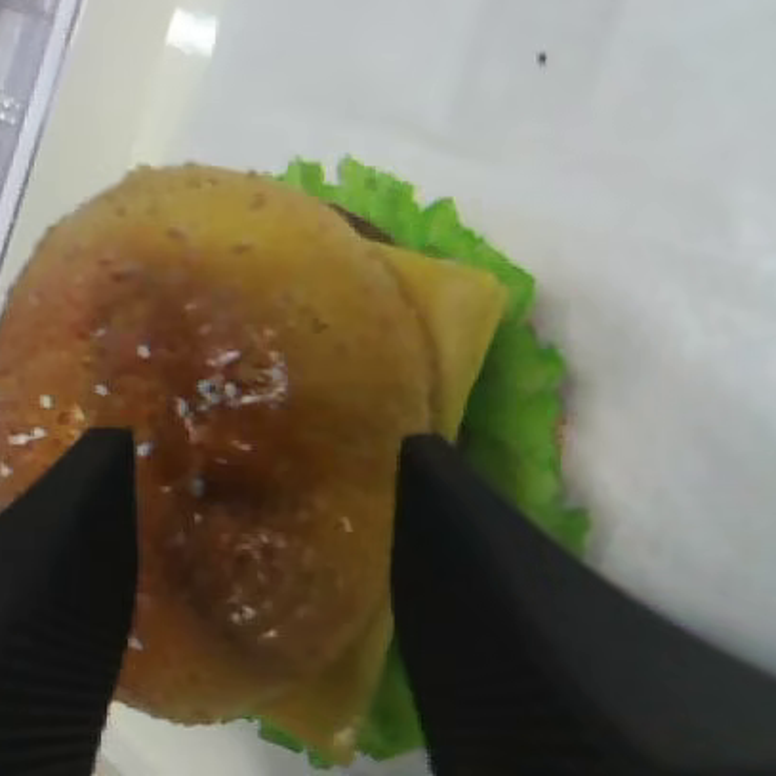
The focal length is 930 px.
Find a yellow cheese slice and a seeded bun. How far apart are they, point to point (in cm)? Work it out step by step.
Yellow cheese slice: at (456, 298), depth ≈ 14.5 cm
Seeded bun: at (206, 309), depth ≈ 13.2 cm
Offset in the image plane ≈ 3.8 cm
Depth offset = 14.5 - 13.2 = 1.3 cm
Distance = sqrt(offset in the image plane^2 + depth offset^2) = sqrt(3.8^2 + 1.3^2) = 4.0 cm
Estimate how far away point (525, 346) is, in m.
0.158
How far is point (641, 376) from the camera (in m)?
0.165
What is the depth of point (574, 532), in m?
0.152
